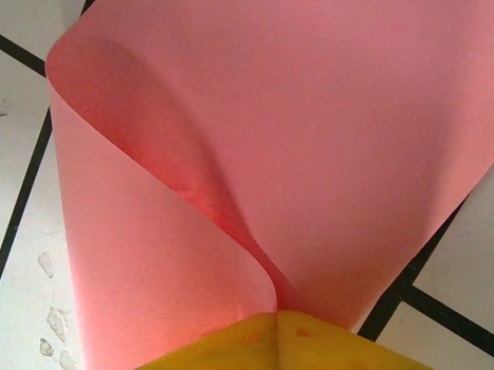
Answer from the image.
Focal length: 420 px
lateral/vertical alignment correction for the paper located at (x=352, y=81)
Right: 1.5 cm; up: 5.3 cm.
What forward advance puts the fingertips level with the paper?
1.7 cm.
